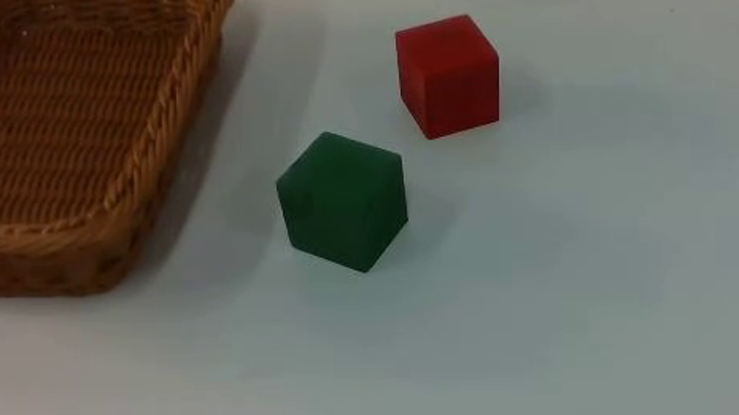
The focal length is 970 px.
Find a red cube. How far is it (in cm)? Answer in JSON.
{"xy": [448, 64], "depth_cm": 57.6}
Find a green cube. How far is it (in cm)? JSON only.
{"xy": [344, 190], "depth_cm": 51.0}
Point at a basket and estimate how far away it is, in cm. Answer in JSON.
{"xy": [99, 27], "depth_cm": 67.1}
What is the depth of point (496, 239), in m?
0.551
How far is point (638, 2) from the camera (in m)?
0.706
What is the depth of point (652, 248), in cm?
54.4
